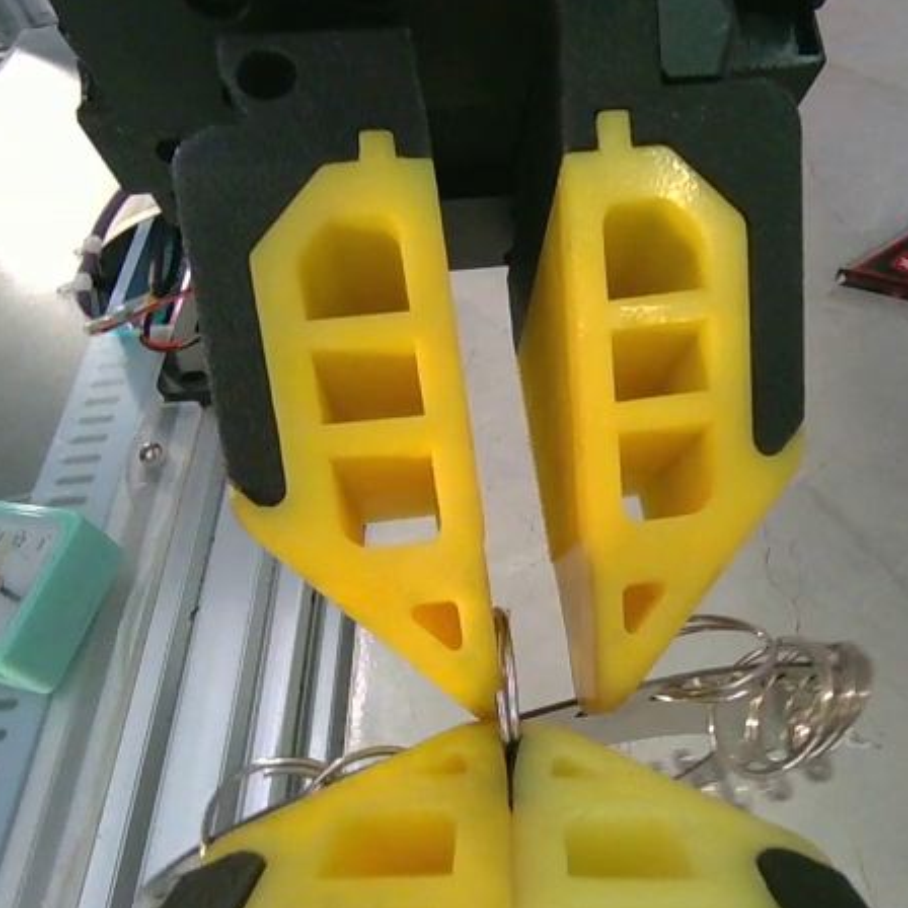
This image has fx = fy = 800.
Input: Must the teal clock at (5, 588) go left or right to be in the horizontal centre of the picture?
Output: right
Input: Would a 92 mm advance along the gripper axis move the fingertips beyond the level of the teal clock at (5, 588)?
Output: no
